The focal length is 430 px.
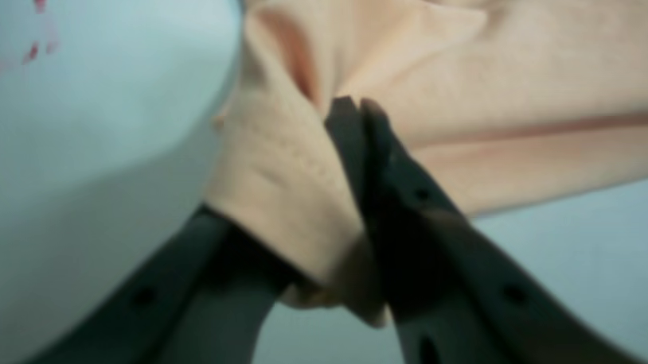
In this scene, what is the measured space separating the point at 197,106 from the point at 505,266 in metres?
0.21

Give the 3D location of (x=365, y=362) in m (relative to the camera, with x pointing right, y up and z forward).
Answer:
(0.020, -0.087, 0.214)

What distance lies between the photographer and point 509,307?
2.42 inches

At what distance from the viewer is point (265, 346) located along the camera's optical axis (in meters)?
0.23

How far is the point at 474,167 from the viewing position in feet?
0.58

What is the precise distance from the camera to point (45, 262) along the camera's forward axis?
0.872ft

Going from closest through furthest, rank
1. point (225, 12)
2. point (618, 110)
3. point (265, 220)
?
point (265, 220), point (618, 110), point (225, 12)

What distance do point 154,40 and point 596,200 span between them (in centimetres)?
24.8

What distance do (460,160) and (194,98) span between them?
15.2 centimetres

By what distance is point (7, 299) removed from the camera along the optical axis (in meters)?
0.27

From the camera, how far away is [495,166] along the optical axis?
176mm

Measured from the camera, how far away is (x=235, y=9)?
24.2 cm

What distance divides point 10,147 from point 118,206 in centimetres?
9.2

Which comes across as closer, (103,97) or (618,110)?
(618,110)

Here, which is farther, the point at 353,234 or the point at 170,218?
the point at 170,218

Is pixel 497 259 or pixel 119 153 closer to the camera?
pixel 497 259

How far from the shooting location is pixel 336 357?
8.58 inches

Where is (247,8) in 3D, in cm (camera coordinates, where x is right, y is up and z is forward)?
(-4.3, 9.7, 23.6)

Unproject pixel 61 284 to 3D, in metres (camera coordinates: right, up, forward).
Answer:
(-0.154, -0.060, 0.262)

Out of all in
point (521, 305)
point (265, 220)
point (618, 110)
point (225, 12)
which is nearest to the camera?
point (521, 305)

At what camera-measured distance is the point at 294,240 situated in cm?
8.8

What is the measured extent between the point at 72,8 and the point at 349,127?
25.8cm

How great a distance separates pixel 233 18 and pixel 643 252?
23.4 centimetres
